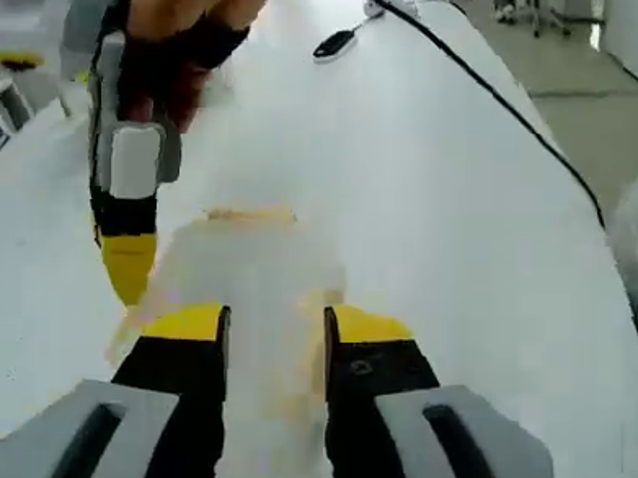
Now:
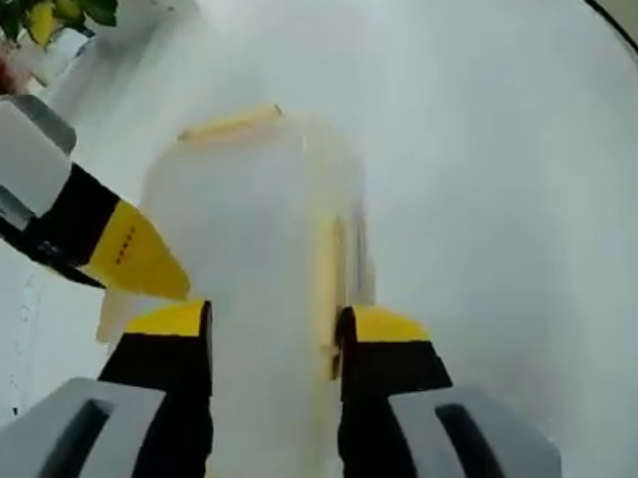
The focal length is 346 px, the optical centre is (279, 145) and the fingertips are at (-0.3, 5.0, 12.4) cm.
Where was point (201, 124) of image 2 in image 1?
[227, 209]
